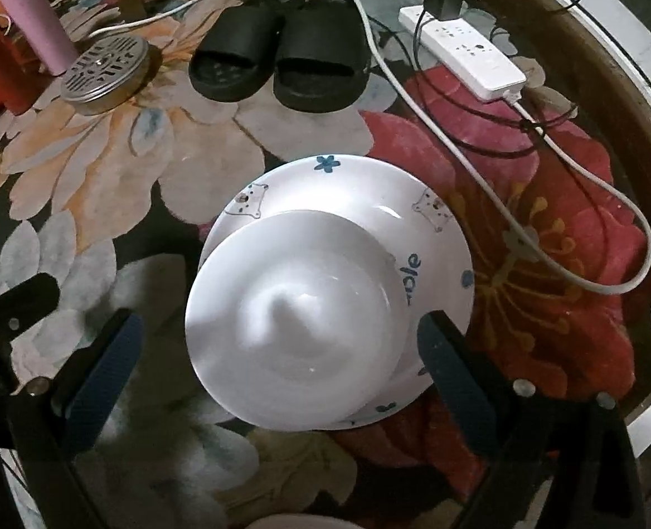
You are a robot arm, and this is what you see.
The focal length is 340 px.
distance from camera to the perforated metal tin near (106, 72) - 31.3 cm.
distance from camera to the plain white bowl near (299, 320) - 19.5 cm.
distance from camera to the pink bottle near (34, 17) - 25.2 cm.
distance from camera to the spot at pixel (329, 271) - 19.3 cm.
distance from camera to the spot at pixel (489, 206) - 30.4 cm.
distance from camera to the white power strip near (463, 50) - 34.2 cm.
